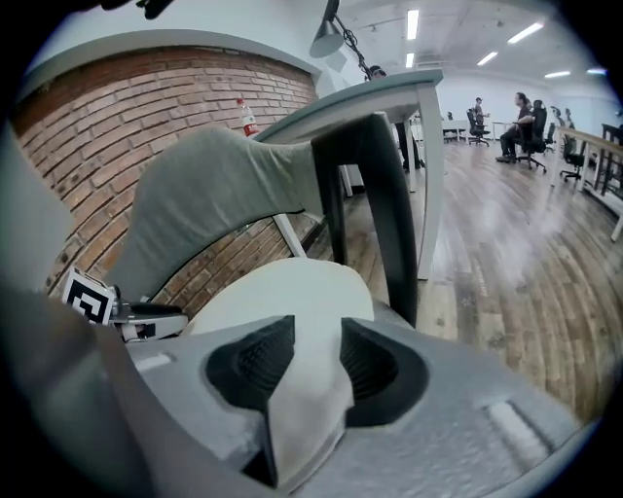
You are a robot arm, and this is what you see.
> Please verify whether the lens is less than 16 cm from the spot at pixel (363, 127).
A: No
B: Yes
B
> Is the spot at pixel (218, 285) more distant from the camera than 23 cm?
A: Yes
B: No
A
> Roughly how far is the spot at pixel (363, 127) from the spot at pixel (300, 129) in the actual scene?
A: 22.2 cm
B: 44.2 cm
B
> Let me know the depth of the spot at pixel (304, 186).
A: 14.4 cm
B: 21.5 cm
B
